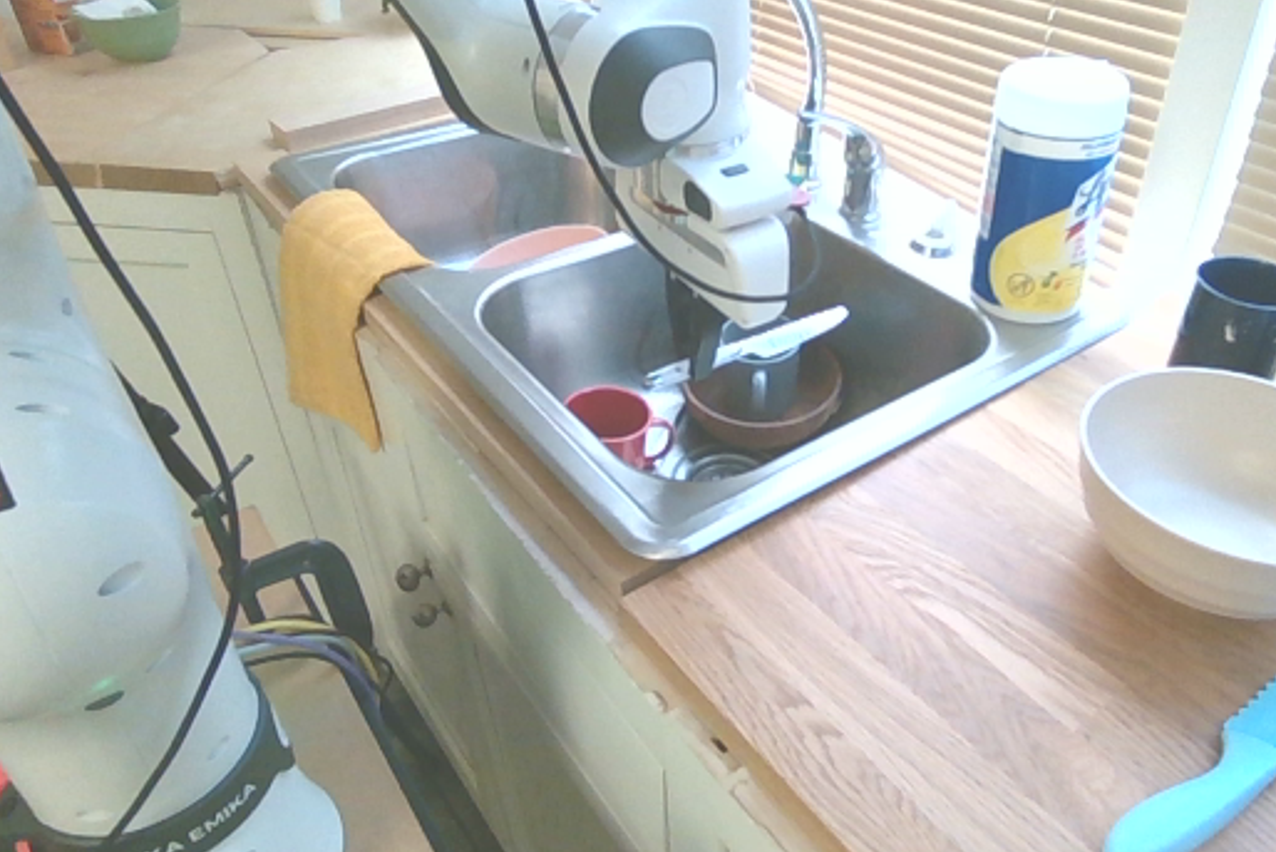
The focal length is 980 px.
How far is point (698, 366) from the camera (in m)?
0.822
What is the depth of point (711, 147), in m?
0.679
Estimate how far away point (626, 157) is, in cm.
60.3
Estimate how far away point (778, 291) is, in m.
0.706
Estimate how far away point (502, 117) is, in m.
0.629
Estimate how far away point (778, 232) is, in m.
0.690
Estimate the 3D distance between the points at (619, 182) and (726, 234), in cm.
17.0
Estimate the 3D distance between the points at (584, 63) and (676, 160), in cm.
12.4
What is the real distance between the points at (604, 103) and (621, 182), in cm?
23.0
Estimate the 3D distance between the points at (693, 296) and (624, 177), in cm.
11.5
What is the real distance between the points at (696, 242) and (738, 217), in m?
0.075
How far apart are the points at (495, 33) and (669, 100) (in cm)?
11.9
